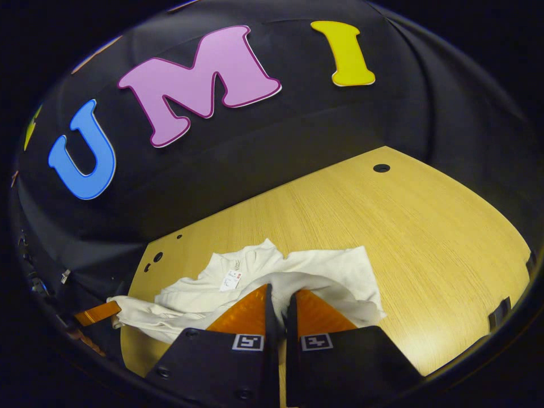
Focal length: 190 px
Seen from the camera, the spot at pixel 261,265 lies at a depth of 358 mm.
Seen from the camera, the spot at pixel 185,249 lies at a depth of 533 mm.
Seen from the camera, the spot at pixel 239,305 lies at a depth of 102 mm.
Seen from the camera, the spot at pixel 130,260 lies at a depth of 612 mm.
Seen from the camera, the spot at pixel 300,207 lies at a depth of 491 mm.
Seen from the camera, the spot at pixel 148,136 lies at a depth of 359 mm.
